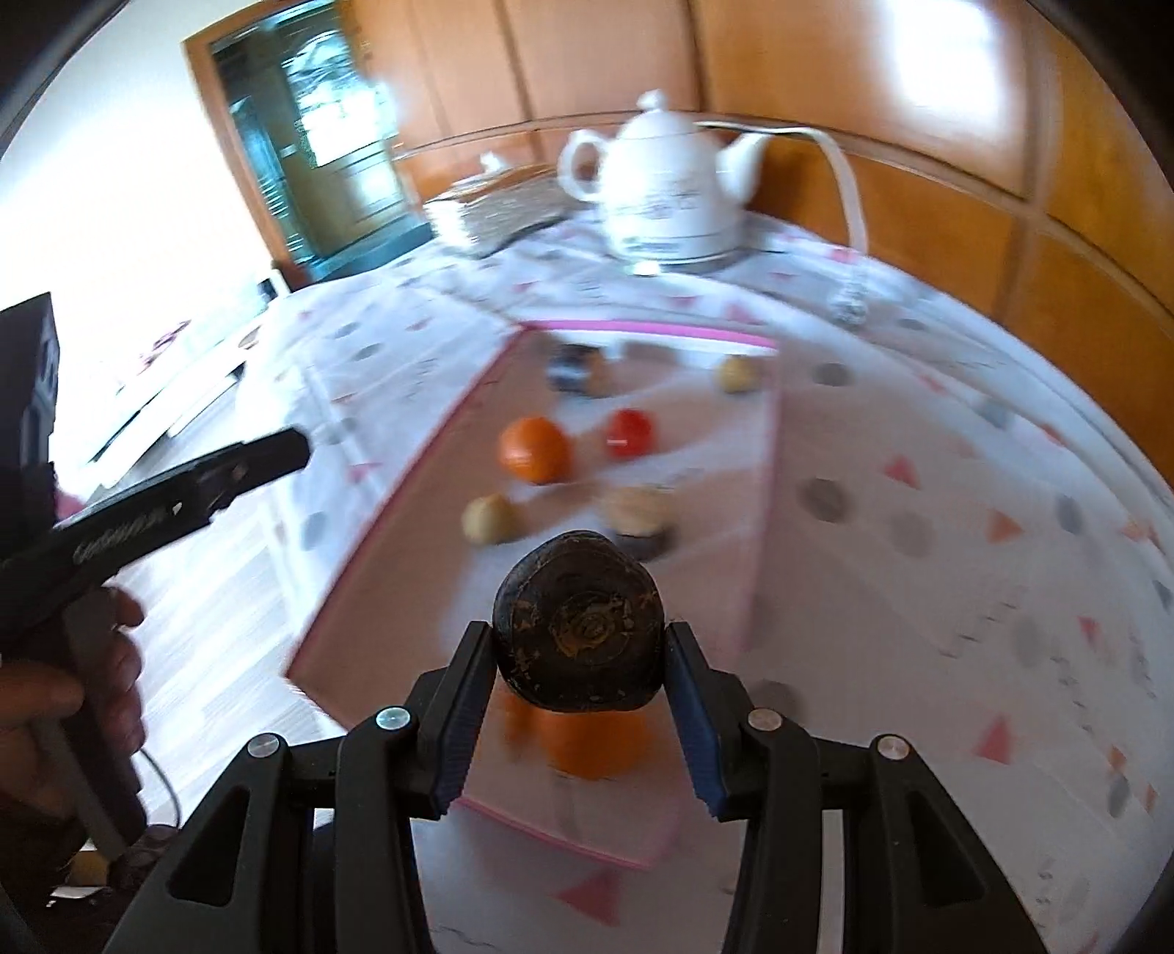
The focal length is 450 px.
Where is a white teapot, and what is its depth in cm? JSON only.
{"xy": [670, 194], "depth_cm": 33.8}
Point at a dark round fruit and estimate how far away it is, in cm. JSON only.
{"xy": [577, 610], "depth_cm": 11.0}
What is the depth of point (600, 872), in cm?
13.7
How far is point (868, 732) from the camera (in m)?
0.15
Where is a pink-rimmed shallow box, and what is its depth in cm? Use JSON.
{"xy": [393, 617], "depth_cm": 22.2}
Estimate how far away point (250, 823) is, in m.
0.04
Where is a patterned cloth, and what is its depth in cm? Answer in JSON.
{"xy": [943, 574], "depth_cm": 18.2}
